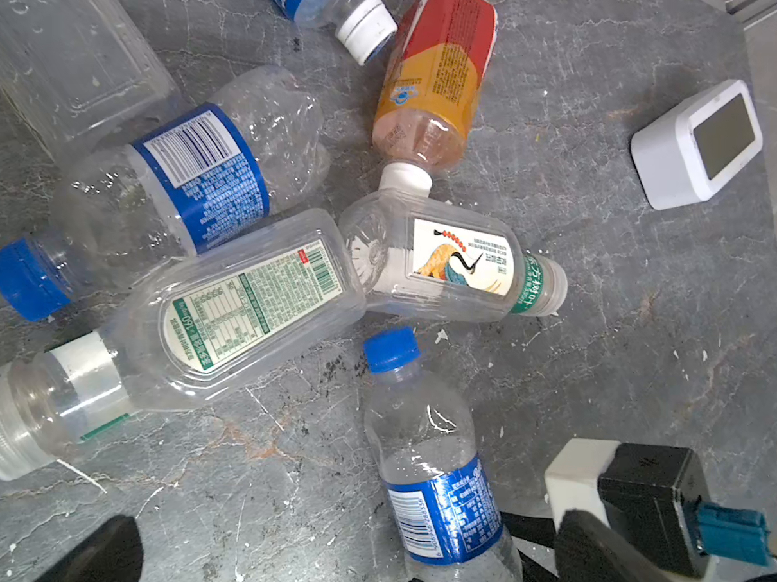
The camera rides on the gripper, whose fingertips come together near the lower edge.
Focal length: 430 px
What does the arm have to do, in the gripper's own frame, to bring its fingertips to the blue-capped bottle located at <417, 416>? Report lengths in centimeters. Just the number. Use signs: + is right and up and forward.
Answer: (3.8, -6.8, 11.8)
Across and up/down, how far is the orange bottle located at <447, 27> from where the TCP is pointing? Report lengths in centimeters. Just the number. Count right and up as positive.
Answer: (6.1, 10.7)
